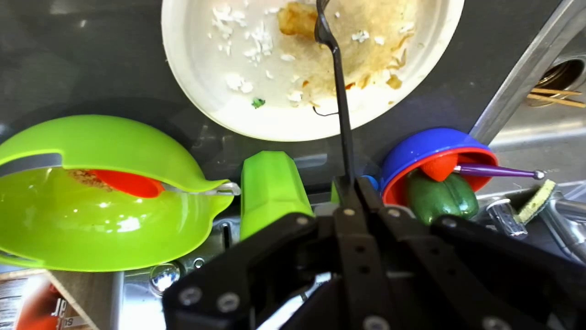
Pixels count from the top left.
Tell me the distance from the camera to the spot at pixel (45, 105). Give it in centimeters. No need to be exact. Number only.
28
Please determine how far apart the spot at pixel (45, 105) and the spot at pixel (142, 120) are. Give it in centimeters. No need to be exact. Number only.
7
Range to the spot at pixel (142, 120), in centimeters? No need to be exact. Number only.
31
What's the distance to the spot at pixel (178, 180) from the camera position, in centimeters? No need to be exact. Number only.
26
Is the spot at pixel (281, 119) less than 67 cm from the camera?
yep
How far from the spot at pixel (174, 175) is the spot at pixel (150, 230), in centimeters? No need to be exact. Number only.
13
